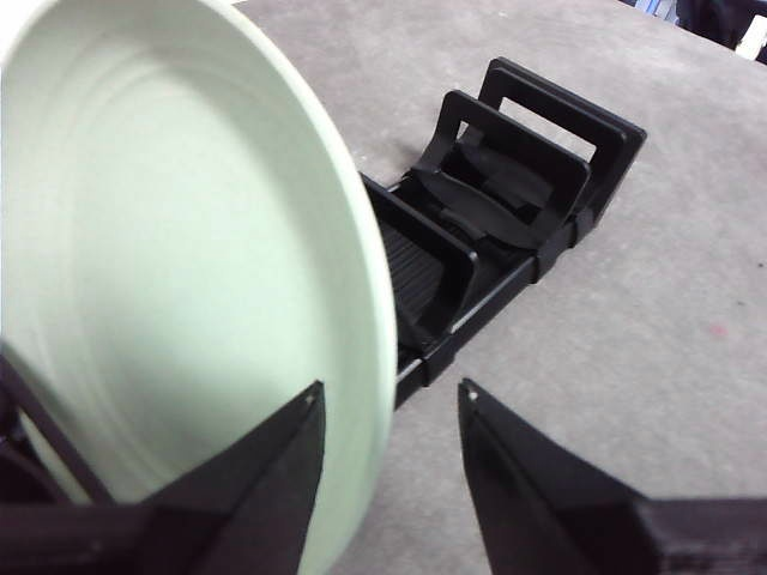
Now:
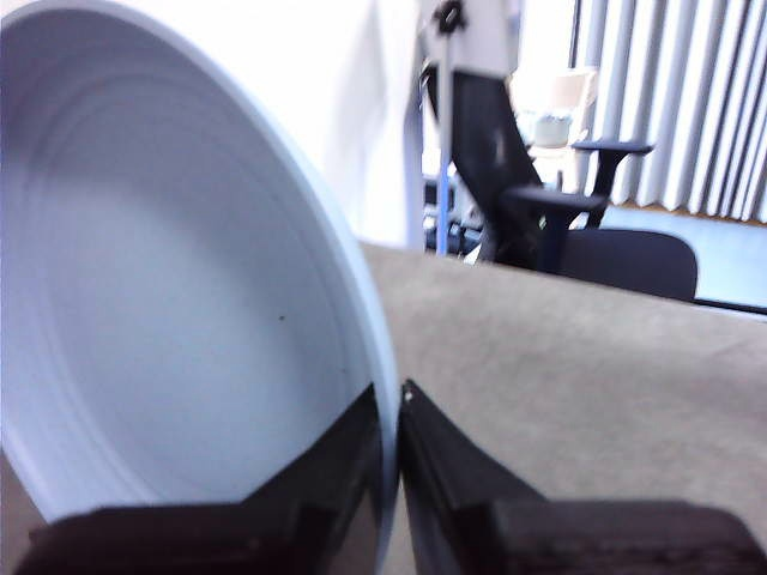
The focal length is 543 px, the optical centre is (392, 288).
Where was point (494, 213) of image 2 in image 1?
[695, 21]
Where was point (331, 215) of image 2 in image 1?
moved
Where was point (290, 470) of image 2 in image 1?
on the gripper
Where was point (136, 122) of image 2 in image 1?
out of view
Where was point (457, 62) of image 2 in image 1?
out of view
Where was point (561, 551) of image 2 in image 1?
on the gripper
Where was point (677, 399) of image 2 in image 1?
out of view
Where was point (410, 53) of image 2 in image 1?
out of view
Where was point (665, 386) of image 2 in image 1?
out of view
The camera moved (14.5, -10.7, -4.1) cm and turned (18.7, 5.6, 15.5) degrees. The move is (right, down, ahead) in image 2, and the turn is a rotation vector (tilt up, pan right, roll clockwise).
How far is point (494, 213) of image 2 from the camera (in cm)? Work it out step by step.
Match in image 1: (695, 21)
Lens distortion: small
Without the rotation = (695, 21) rotated by (-18.7, -5.6, -15.5) degrees = (553, 169)
Parallax in x = 553 - 494 = 59 px
Pixels from centre = 553 - 392 = 161 px
Depth = (focal length * move right - pixels from centre * move ahead) / parallax = (543 * 14.5 - 161 * (-4.1)) / 59 = (7873.5 - (-660.1)) / 59 = 8533.6 / 59 = 144.6 cm
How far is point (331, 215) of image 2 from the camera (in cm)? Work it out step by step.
Match in image 1: it moved, so can't triangulate
Depth: about 10.3 cm
